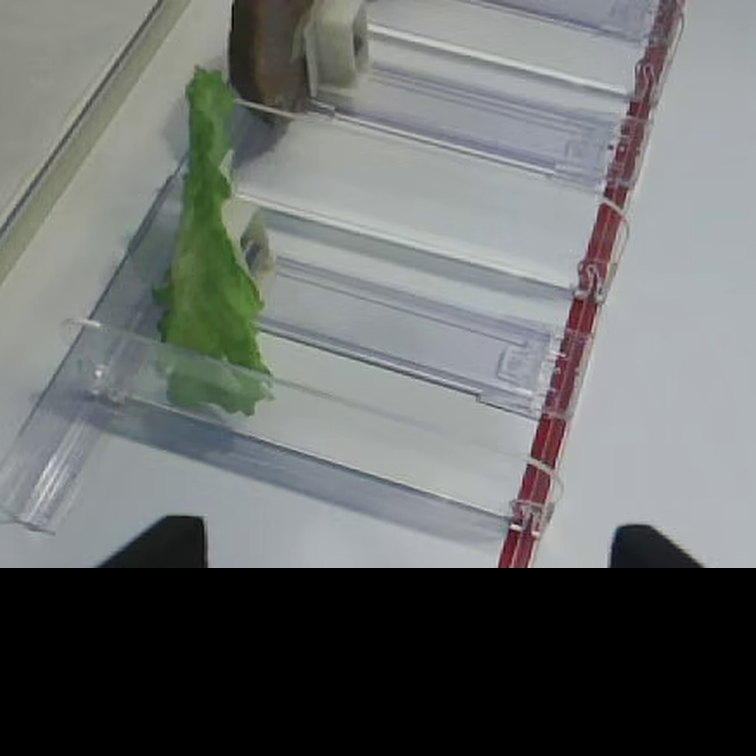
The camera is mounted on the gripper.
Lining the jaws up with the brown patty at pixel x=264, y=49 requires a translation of 5.7 centimetres to the left and 6.9 centimetres up.
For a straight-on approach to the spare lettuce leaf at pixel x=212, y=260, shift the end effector 6.3 centimetres to the left and 0.9 centimetres up.
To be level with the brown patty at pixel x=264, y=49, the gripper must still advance 24.4 centimetres.
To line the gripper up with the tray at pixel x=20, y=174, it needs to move 17.0 centimetres to the left.
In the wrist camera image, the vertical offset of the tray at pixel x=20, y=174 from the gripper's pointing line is 1.9 centimetres up.
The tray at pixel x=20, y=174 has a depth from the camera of 36.6 centimetres.
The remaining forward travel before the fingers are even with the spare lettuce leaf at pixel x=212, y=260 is 15.3 centimetres.
